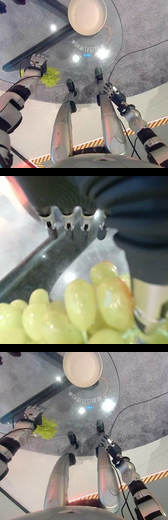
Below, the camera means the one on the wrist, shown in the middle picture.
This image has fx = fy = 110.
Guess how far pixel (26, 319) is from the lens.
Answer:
Roughly 89 millimeters from the viewpoint.
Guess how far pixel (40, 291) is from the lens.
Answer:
Roughly 114 millimeters from the viewpoint.
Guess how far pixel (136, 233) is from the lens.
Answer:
Roughly 50 millimeters from the viewpoint.
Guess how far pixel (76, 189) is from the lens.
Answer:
Roughly 63 millimeters from the viewpoint.
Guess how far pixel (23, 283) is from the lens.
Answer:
Roughly 183 millimeters from the viewpoint.
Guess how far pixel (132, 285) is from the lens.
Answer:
Roughly 69 millimeters from the viewpoint.
